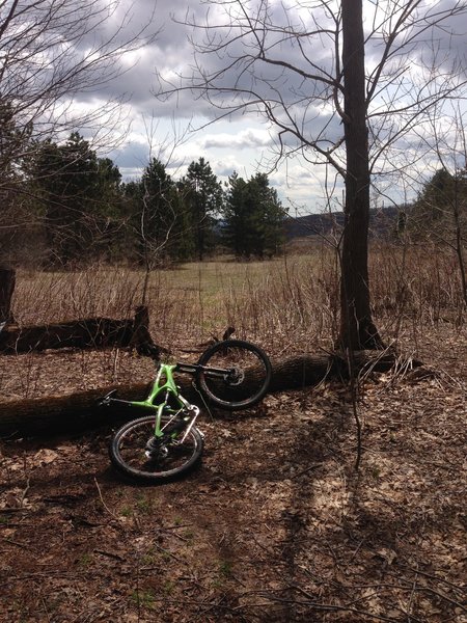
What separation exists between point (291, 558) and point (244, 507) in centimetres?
57

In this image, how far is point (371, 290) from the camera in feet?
31.4

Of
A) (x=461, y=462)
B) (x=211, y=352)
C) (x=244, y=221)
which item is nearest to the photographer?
(x=461, y=462)

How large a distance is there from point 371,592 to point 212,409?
2533 millimetres

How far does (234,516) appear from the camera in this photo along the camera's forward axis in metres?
3.45

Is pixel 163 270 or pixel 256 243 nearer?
pixel 163 270

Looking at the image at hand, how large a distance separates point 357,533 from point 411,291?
235 inches

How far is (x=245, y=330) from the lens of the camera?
8180 mm

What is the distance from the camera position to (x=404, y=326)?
7.93 m

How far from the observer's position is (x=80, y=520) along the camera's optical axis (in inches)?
133

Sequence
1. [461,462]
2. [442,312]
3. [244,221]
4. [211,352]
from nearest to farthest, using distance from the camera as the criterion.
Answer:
[461,462], [211,352], [442,312], [244,221]

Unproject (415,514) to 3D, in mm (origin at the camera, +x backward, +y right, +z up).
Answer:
(-3426, 1107, -1233)

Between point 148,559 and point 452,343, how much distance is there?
5334 millimetres

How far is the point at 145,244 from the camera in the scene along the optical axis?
25.0ft

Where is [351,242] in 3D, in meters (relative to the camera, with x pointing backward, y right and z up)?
(-6.11, 1.28, 0.75)

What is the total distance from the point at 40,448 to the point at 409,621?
2.92m

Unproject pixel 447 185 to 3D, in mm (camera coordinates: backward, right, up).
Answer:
(-7449, 2833, 1667)

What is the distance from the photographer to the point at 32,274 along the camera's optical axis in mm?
10055

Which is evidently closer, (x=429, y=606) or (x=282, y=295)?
(x=429, y=606)

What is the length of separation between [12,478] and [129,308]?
171 inches

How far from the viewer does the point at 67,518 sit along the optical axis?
342cm

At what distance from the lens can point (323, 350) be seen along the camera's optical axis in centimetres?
565

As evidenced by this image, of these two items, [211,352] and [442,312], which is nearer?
[211,352]
